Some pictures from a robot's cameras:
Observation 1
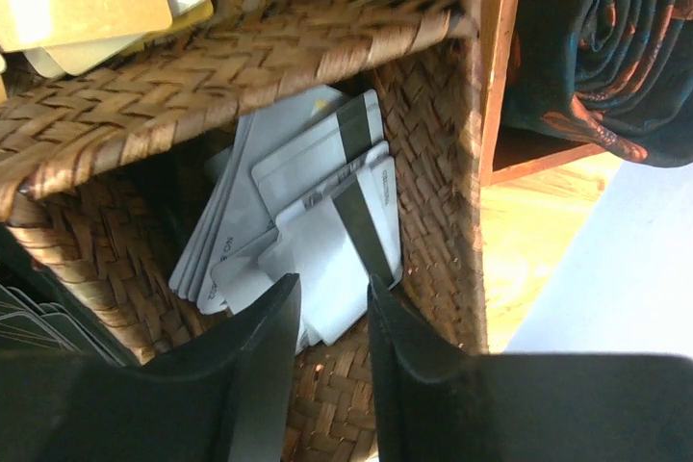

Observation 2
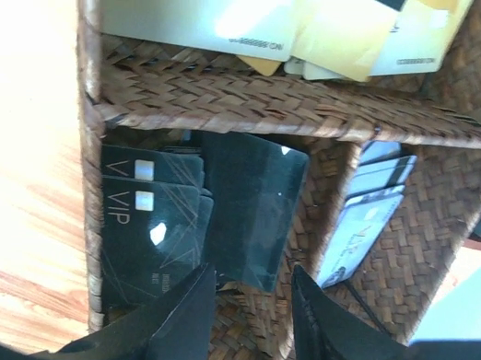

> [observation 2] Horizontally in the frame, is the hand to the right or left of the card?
left
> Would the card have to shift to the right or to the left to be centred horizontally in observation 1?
right
